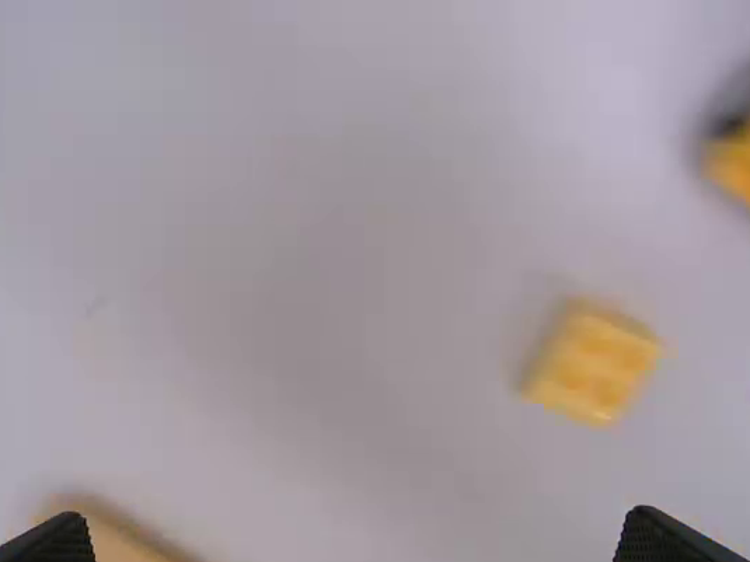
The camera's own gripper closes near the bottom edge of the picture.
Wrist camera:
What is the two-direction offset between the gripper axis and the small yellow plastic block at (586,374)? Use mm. right by 87 mm and down by 28 mm
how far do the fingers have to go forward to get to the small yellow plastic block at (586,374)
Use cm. roughly 10.8 cm
